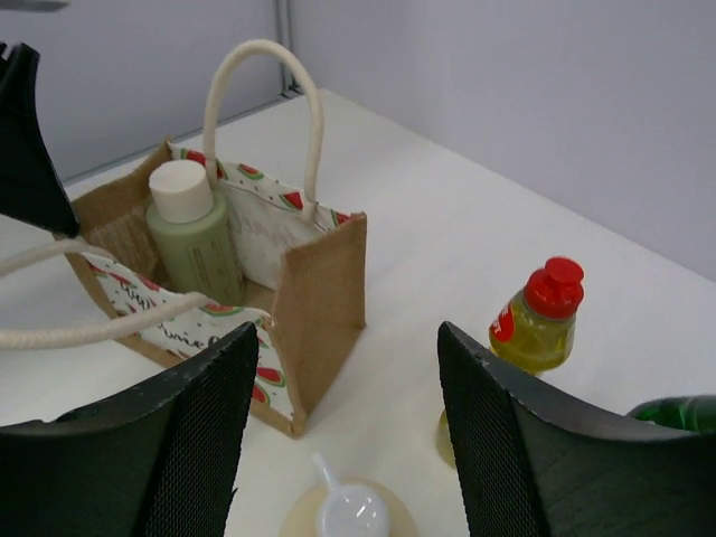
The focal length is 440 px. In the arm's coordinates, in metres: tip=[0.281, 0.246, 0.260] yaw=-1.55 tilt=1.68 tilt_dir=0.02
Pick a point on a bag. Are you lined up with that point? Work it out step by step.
Bag: at (320, 292)
Where the gripper would land if lowered vertically: below the picture
Gap right in the picture ~ -0.018 m
Gap up in the picture ~ 0.151 m
Picture right, in the arm's axes = (cos(yaw), sin(yaw)) = (cos(-1.55), sin(-1.55)) = (0.021, -1.000)
Picture up, in the arm's axes = (-sin(yaw), cos(yaw)) = (1.000, 0.021)
Move = gap right * picture right + gap up * picture up = -0.018 * (0.021, -1.000) + 0.151 * (1.000, 0.021) = (0.151, 0.021) m
Goal = tip + move = (0.281, 0.246) + (0.151, 0.021) = (0.432, 0.267) m
Distance to move = sqrt(0.151**2 + 0.021**2) = 0.152 m
Lined up (within 0.02 m)? 0.152 >= 0.02, so no
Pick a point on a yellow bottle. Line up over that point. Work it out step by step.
Yellow bottle: at (540, 322)
Where the gripper would land if lowered vertically: below the picture
Gap right in the picture ~ 0.111 m
Gap up in the picture ~ 0.064 m
Picture right, in the arm's axes = (cos(yaw), sin(yaw)) = (cos(-1.55), sin(-1.55)) = (0.021, -1.000)
Picture up, in the arm's axes = (-sin(yaw), cos(yaw)) = (1.000, 0.021)
Move = gap right * picture right + gap up * picture up = 0.111 * (0.021, -1.000) + 0.064 * (1.000, 0.021) = (0.066, -0.110) m
Goal = tip + move = (0.281, 0.246) + (0.066, -0.110) = (0.347, 0.136) m
Distance to move = sqrt(0.066**2 + (-0.110)**2) = 0.128 m
Lined up before the move (within 0.02 m)? 0.128 >= 0.02, so no
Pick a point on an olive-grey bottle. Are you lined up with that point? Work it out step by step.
Olive-grey bottle: at (192, 238)
Where the gripper would land if lowered vertically: below the picture
Gap right in the picture ~ -0.131 m
Gap up in the picture ~ 0.201 m
Picture right, in the arm's axes = (cos(yaw), sin(yaw)) = (cos(-1.55), sin(-1.55)) = (0.021, -1.000)
Picture up, in the arm's axes = (-sin(yaw), cos(yaw)) = (1.000, 0.021)
Move = gap right * picture right + gap up * picture up = -0.131 * (0.021, -1.000) + 0.201 * (1.000, 0.021) = (0.198, 0.135) m
Goal = tip + move = (0.281, 0.246) + (0.198, 0.135) = (0.479, 0.381) m
Distance to move = sqrt(0.198**2 + 0.135**2) = 0.240 m
Lined up (within 0.02 m)? 0.240 >= 0.02, so no
